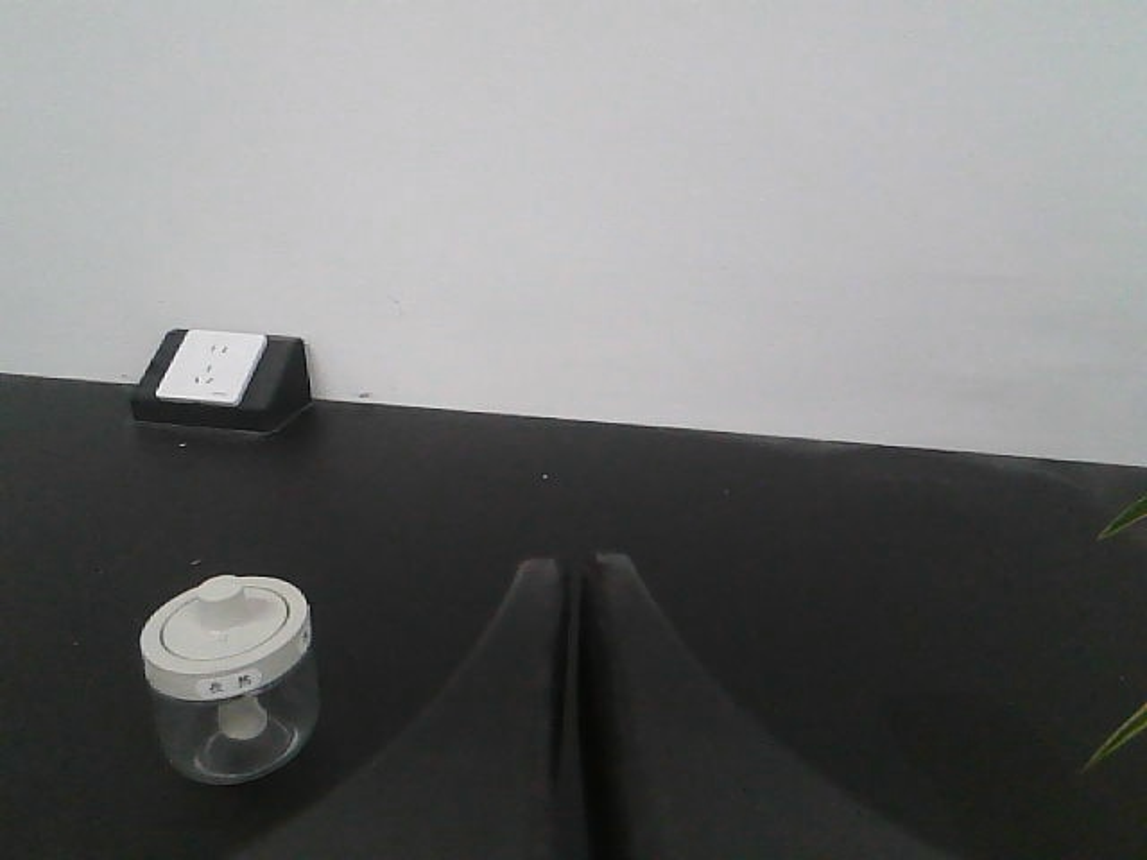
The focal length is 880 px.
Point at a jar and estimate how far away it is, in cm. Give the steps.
Location: (228, 662)
Edge pixels: (216, 578), (249, 777)
Apparent size = √((249 - 216)² + (777 - 578)²) = 202 px
Physical size ≈ 10.4 cm
Depth = focal length × physical size / apparent size = 880 × 10.4 / 202 = 45.3 cm
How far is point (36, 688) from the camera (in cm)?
52.5
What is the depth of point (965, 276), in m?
0.774
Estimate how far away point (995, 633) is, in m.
0.588
